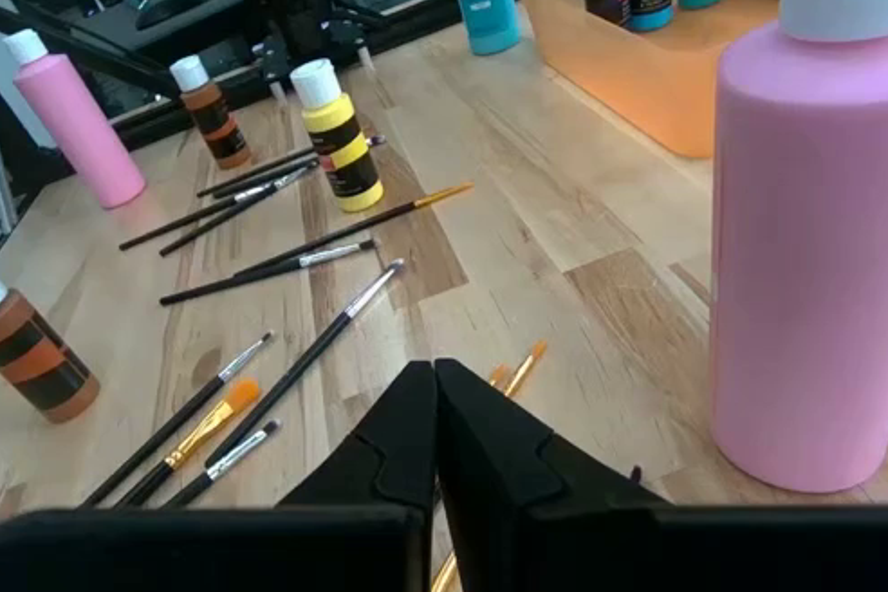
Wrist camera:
Which way along the image's horizontal axis does the tall pink bottle at (832, 147) need to go to meet the yellow bottle at (327, 107)? Reply with left or right. -> left
hey, quick one: which side does the small brown bottle at (203, 98) need to scoot toward to be centred horizontally in the picture? -> right
If the fingers spread to 0.02 metres, is the yellow bottle at (327, 107) narrow enough for them? -> no
For the yellow bottle at (327, 107) to reach the tall pink bottle at (832, 147), which depth direction relative to the camera is needed: farther or closer? -> closer
When the tall pink bottle at (832, 147) is moved over to the small brown bottle at (203, 98), does it end up farther from the camera or closer to it? -> farther
